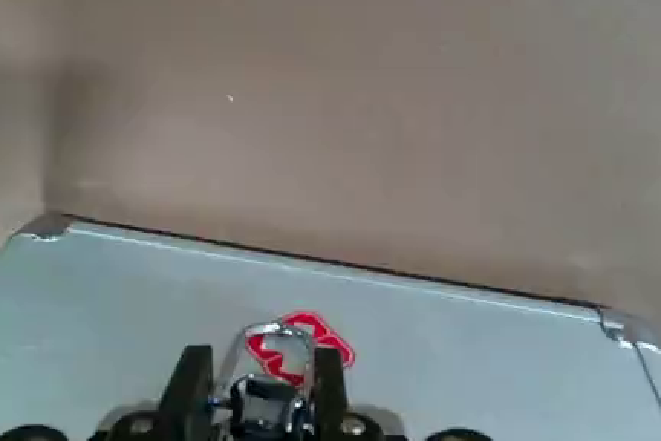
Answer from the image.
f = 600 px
Is the metal box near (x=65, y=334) located on the left relative to the gripper in this image? Reply YES or NO. Answer: YES
camera to the metal box distance pls Answer: approx. 188 millimetres
How far do I need to slide sideways to line up with the red-marked latch? Answer: left: 5 millimetres
How far to go forward till I'm level with the red-marked latch? Answer: approx. 34 millimetres
